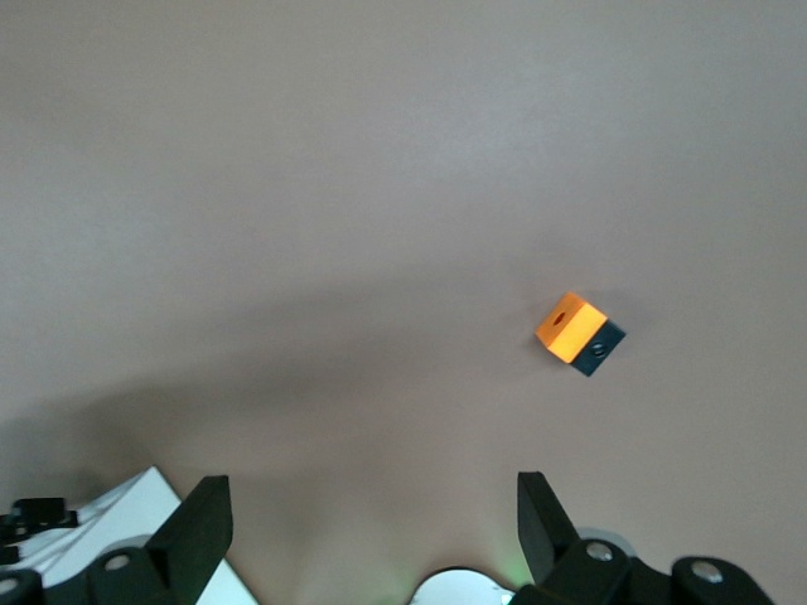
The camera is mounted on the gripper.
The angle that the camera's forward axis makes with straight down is 13°.
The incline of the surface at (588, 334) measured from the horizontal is 1°.
